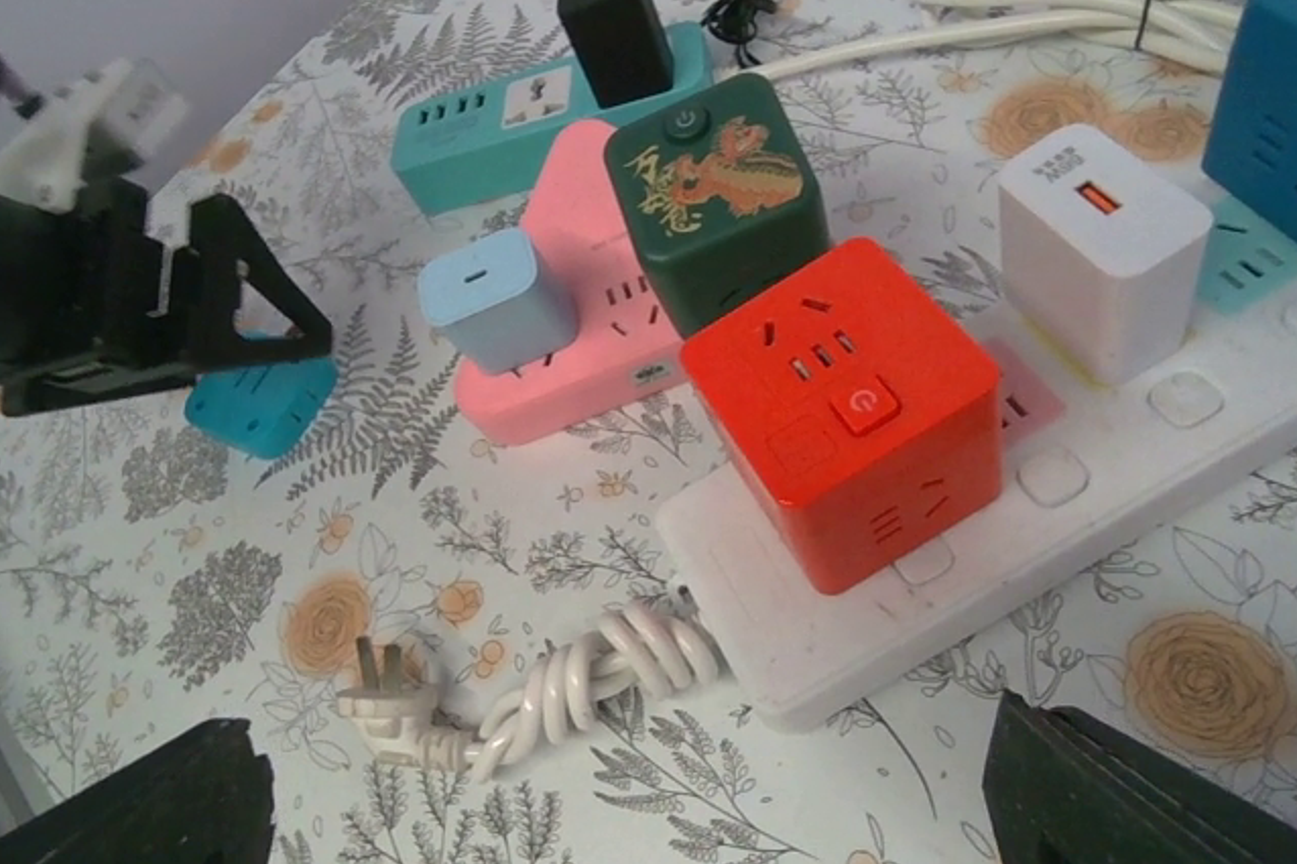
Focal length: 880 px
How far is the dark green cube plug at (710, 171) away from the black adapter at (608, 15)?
13.0 centimetres
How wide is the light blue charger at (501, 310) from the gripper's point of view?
4.0 centimetres
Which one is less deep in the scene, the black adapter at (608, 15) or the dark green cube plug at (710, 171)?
The dark green cube plug
